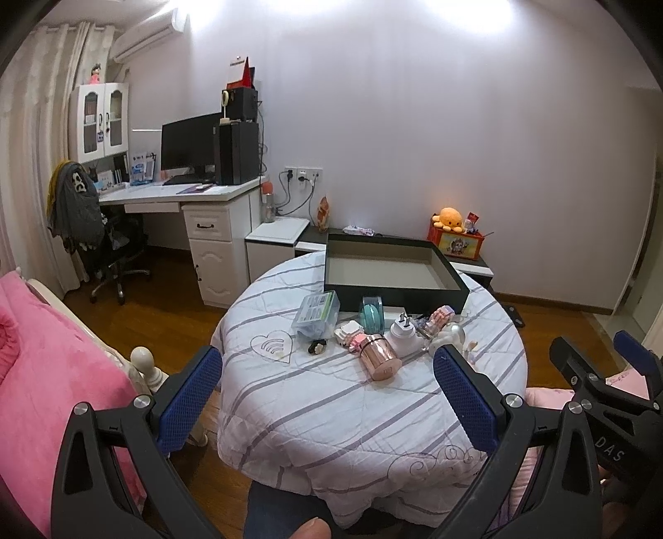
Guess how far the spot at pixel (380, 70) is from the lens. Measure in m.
About 1.166 metres.
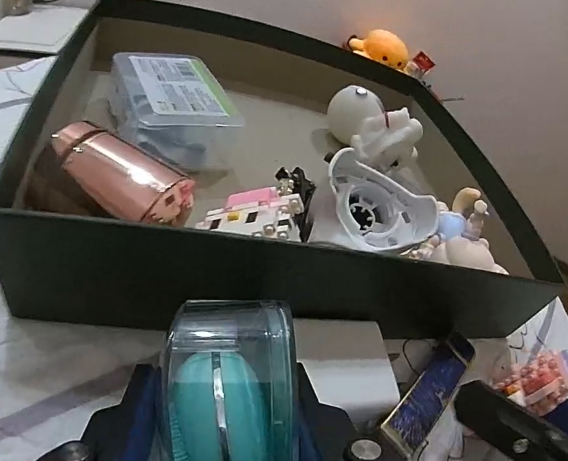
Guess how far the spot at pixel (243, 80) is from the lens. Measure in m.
About 0.309 metres.
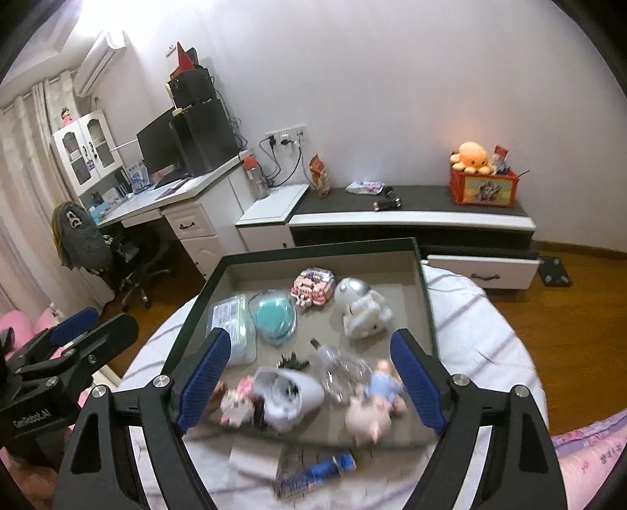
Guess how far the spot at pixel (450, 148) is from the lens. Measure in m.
About 0.958 metres.
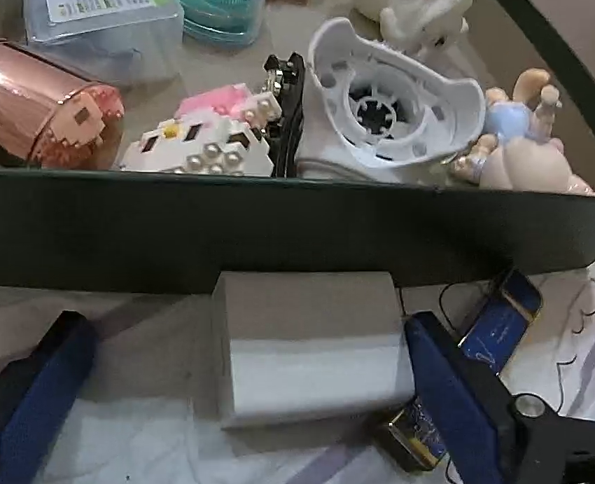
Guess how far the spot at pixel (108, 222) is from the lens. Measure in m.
About 0.080 metres.
